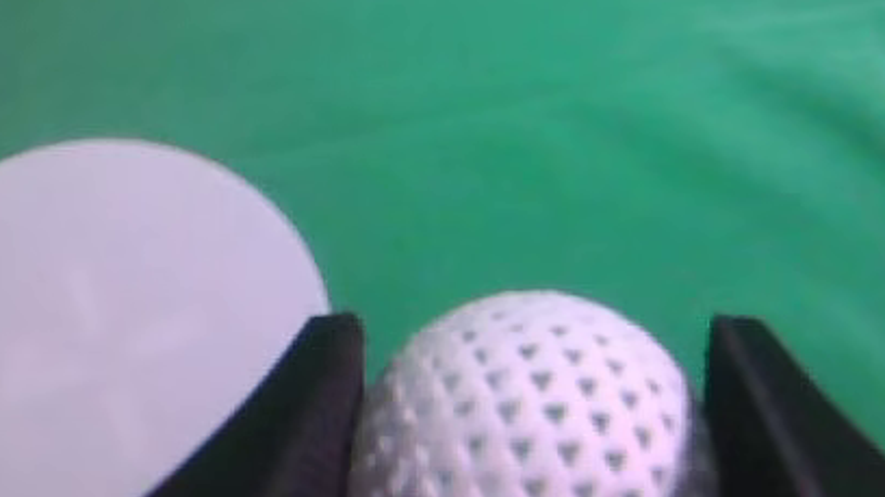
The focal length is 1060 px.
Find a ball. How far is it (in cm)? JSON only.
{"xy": [534, 463], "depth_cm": 10.0}
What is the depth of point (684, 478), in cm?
10.2
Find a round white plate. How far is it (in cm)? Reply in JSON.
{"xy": [96, 298], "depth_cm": 29.2}
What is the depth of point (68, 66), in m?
0.305
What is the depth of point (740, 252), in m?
0.307
